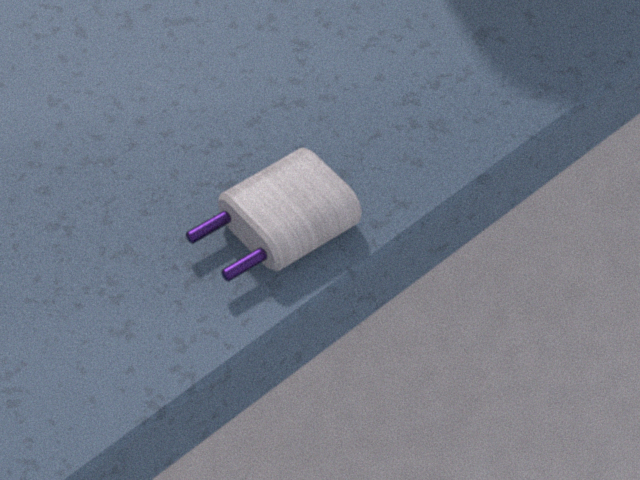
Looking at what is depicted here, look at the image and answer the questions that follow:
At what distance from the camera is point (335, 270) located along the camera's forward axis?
60.6 cm

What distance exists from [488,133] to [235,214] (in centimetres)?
9.4

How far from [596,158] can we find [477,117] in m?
0.92

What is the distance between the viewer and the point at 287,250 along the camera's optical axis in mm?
597

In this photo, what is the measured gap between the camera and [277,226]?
0.60 metres

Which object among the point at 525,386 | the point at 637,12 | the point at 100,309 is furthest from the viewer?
the point at 525,386

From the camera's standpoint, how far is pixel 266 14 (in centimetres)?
68.0

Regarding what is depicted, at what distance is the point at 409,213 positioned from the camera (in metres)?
0.62

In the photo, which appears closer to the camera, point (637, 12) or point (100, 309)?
point (100, 309)

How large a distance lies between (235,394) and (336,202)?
0.220 ft

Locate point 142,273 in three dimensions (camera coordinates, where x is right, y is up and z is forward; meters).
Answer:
(-0.055, -0.010, 0.606)

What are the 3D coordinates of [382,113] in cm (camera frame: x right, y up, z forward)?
(2.1, 4.2, 64.9)

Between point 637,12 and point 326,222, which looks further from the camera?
point 637,12

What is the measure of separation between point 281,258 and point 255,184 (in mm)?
27

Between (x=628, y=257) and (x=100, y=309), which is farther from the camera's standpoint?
(x=628, y=257)

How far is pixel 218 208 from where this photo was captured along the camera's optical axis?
2.044ft

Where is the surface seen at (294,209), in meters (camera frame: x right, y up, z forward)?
(-0.008, 0.009, 0.602)

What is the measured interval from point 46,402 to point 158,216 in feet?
0.26

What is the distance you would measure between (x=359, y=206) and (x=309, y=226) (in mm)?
19

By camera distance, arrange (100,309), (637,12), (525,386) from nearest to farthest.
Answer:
1. (100,309)
2. (637,12)
3. (525,386)

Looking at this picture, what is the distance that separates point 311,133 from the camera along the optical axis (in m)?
0.64

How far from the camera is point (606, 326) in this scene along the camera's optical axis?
1.44 metres

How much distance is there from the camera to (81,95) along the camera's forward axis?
25.82 inches
